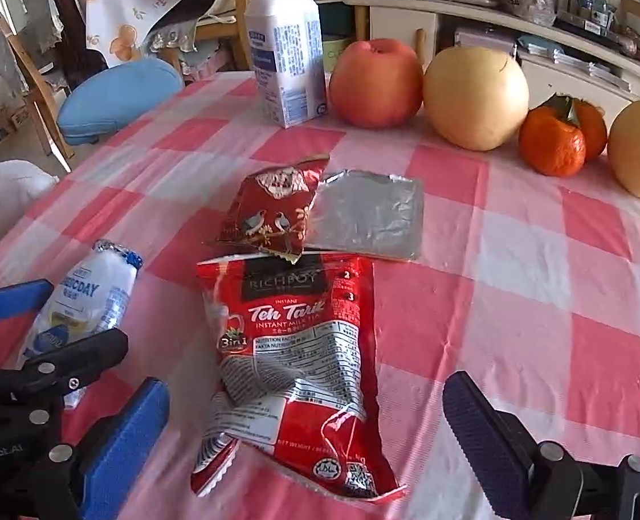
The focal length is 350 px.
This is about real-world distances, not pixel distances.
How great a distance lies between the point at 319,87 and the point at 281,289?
0.20 meters

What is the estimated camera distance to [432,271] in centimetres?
16.3

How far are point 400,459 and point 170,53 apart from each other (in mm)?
1562

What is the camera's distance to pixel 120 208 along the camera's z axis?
222 millimetres

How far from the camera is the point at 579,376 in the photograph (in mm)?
118

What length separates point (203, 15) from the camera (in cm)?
102.2

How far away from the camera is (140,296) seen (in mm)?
167

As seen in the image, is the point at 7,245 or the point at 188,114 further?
the point at 188,114

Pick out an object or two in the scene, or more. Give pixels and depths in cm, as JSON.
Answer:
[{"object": "small red wrapper", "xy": [270, 217], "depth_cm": 16.6}, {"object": "red Teh Tarik packet", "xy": [293, 365], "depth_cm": 11.4}, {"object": "silver foil sachet", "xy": [367, 220], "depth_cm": 17.4}]

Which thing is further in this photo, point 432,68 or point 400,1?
point 400,1

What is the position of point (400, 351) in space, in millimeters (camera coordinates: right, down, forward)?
(33, 37, 137)

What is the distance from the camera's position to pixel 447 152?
23.2 cm

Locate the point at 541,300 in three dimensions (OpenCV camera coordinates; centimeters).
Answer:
(10.9, 1.8, 14.6)

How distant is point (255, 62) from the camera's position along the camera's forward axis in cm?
24.8

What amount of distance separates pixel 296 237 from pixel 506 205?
5.18 inches

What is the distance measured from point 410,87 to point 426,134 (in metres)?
0.04

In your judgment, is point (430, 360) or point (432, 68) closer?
point (430, 360)

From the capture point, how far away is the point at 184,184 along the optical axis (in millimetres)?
231
